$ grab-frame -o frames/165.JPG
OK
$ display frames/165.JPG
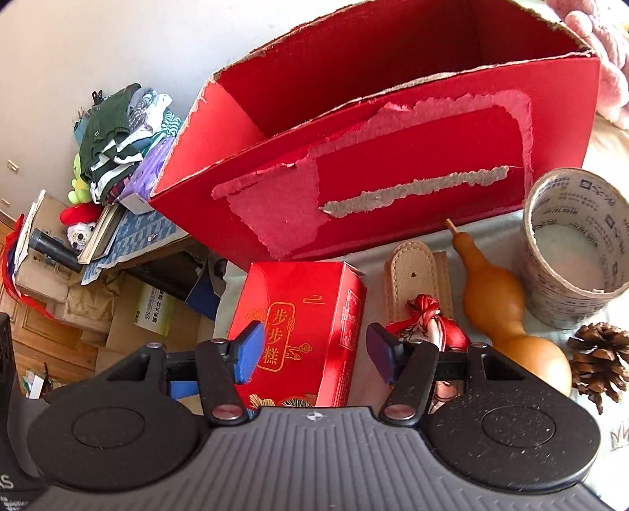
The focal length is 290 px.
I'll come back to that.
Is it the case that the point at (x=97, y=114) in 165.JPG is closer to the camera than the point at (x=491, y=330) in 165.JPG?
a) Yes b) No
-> b
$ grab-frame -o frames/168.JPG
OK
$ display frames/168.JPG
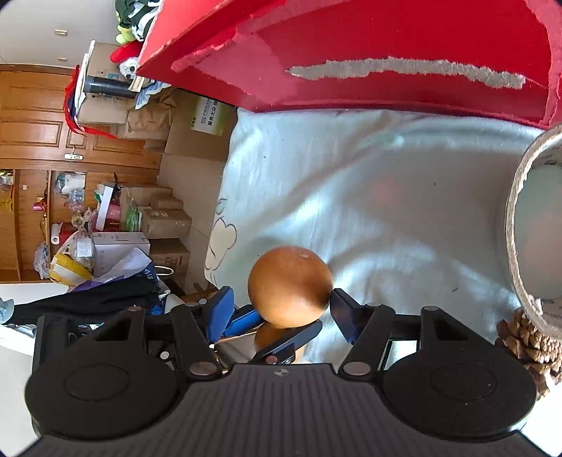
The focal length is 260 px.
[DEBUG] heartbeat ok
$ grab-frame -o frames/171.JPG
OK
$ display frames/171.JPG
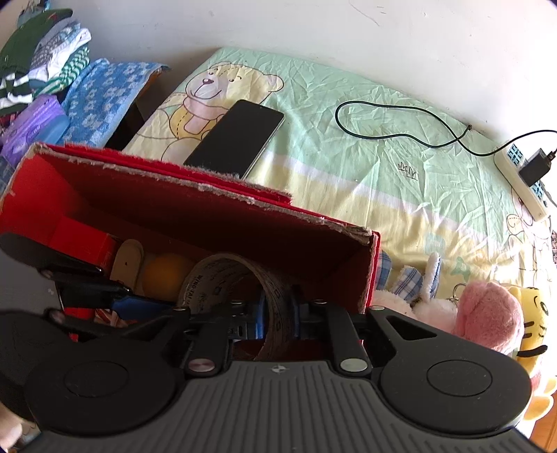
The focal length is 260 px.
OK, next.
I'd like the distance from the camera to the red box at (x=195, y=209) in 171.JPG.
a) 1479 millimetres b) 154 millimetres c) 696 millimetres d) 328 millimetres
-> b
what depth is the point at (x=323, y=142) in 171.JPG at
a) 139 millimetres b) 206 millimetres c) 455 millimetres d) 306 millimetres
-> d
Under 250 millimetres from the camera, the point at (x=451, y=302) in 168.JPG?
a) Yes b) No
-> a
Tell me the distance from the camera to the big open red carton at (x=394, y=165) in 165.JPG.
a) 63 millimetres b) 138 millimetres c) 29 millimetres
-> b
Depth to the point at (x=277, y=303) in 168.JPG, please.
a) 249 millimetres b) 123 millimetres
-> b
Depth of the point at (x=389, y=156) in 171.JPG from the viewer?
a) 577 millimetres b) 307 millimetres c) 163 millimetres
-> b
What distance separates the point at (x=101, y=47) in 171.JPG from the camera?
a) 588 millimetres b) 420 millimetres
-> b
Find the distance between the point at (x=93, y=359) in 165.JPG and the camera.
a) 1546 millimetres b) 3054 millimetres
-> a
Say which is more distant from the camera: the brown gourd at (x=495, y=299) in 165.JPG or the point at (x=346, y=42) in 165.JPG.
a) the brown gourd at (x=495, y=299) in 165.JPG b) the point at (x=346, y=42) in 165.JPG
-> b
